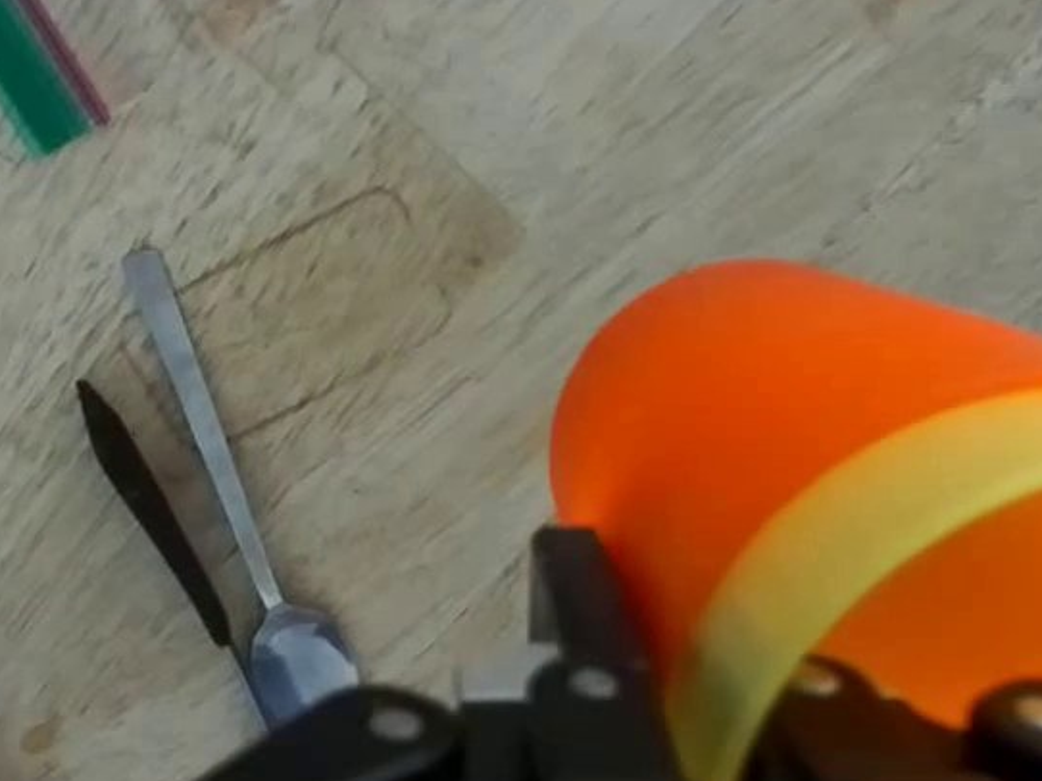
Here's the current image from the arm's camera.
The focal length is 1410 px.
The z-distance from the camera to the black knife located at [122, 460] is 33.3 centimetres.
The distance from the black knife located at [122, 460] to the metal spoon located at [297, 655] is 7.2 centimetres.
